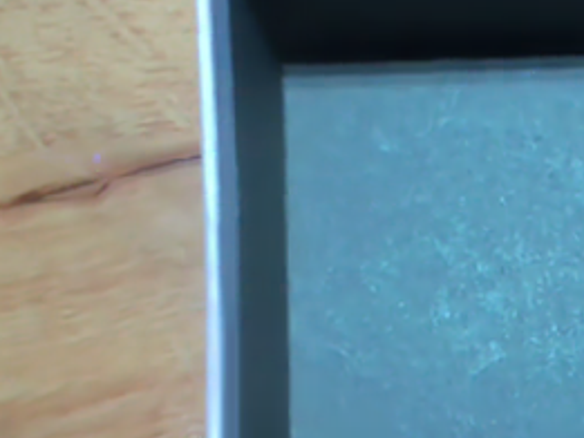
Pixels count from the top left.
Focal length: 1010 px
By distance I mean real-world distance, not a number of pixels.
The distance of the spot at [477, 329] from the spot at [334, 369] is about 33 millimetres.
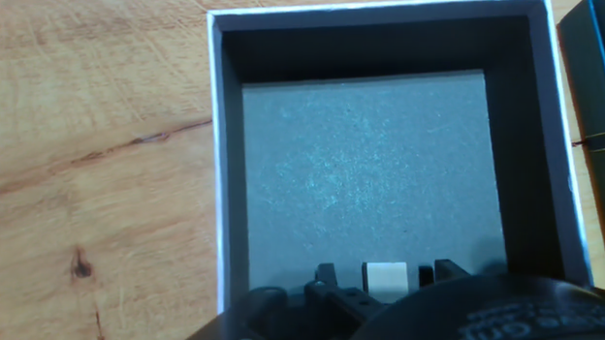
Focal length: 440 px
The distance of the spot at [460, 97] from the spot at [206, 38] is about 154 millimetres.
